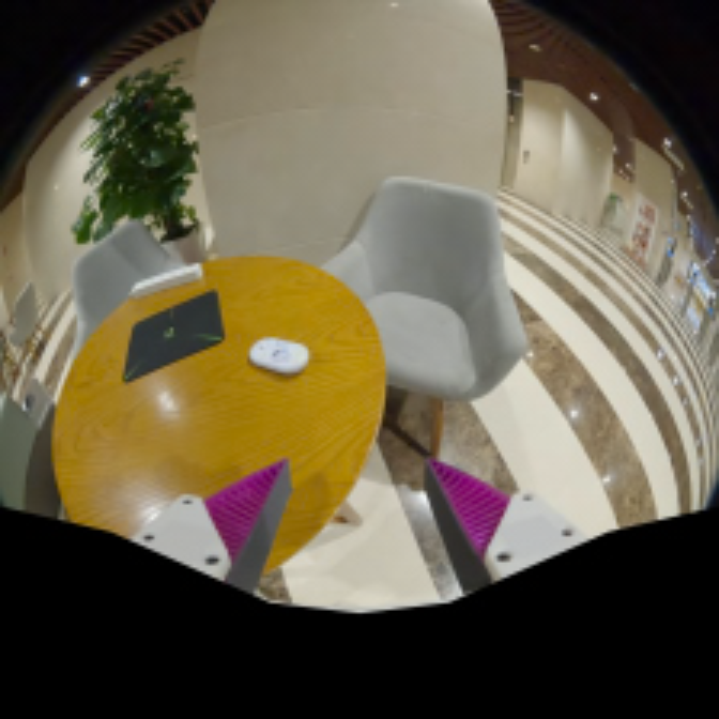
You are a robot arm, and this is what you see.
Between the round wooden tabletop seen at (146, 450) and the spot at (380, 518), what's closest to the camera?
round wooden tabletop seen at (146, 450)
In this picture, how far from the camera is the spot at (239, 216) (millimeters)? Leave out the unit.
963
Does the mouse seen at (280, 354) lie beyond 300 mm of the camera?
Yes
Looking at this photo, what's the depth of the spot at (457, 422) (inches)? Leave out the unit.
53
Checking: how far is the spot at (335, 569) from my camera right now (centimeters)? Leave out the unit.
88
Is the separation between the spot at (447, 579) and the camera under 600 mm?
No
